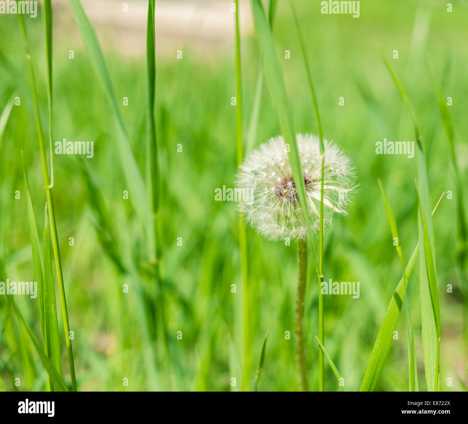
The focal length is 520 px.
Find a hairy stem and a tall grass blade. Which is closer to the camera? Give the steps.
Hairy stem: pixel (301, 316), depth ~ 20.2 cm
Tall grass blade: pixel (427, 255), depth ~ 17.8 cm
Depths: 17.8 < 20.2
Answer: tall grass blade
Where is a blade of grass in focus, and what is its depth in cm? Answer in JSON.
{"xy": [51, 204], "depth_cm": 17.9}
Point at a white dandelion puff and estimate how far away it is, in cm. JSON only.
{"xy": [282, 187], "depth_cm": 20.4}
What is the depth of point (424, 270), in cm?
17.9
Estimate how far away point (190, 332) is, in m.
0.30
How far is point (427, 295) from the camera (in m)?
0.18
